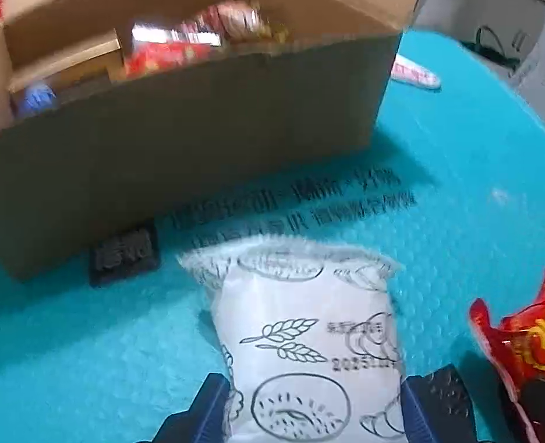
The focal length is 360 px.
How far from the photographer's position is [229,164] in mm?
182

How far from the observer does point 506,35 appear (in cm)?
159.0

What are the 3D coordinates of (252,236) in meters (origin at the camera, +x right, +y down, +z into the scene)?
(-0.010, 0.008, 0.179)

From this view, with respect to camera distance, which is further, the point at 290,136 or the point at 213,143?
the point at 290,136

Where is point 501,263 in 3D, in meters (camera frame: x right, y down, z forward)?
(0.132, 0.020, 0.176)

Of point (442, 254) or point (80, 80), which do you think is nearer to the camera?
point (442, 254)

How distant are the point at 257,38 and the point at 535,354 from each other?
281mm

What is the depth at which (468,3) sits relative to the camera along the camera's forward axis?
164.6cm

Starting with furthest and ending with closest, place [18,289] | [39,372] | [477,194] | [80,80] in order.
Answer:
1. [80,80]
2. [477,194]
3. [18,289]
4. [39,372]

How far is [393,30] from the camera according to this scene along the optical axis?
7.02 inches

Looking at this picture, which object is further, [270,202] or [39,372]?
[270,202]

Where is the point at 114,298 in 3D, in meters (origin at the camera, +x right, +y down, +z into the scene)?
(-0.075, 0.033, 0.154)

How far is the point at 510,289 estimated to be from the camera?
0.165 metres

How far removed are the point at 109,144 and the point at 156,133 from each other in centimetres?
2.1

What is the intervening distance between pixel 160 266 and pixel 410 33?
15.96 inches

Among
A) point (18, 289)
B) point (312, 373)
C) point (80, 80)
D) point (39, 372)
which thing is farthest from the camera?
point (80, 80)

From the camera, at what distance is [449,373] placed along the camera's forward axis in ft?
0.437

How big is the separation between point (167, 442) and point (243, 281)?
62 mm

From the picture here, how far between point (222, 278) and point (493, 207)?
18.5 centimetres

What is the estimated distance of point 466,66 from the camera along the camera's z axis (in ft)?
1.123

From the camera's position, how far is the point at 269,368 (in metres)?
0.104

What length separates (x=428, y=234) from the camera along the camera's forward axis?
0.187 m
